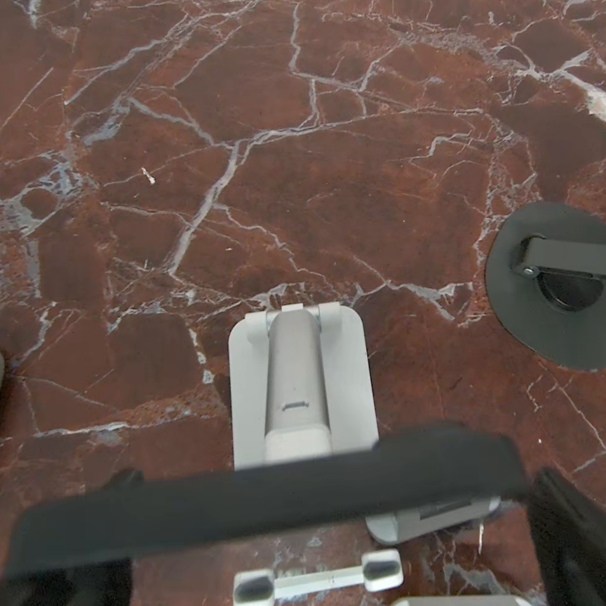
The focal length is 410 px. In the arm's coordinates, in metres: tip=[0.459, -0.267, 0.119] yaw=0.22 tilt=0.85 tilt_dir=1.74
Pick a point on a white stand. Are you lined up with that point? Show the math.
White stand: at (301, 389)
Where the gripper would land if lowered straight down: (338, 491)
Gap right in the image ≈ -0.011 m
Gap up in the image ≈ 0.025 m
Image right, in the arm's axes = (cos(yaw), sin(yaw)) = (cos(0.22), sin(0.22)) = (0.976, 0.218)
Image up, in the arm's axes = (-sin(yaw), cos(yaw)) = (-0.218, 0.976)
Move = gap right × image right + gap up × image up = -0.011 × (0.976, 0.218) + 0.025 × (-0.218, 0.976) = (-0.016, 0.022) m
Goal = tip + move = (0.459, -0.267) + (-0.016, 0.022) = (0.443, -0.245) m
Length of the move = √((-0.016)² + 0.022²) = 0.027 m
Lined up (within 0.02 m)? 0.027 ≥ 0.02, so no
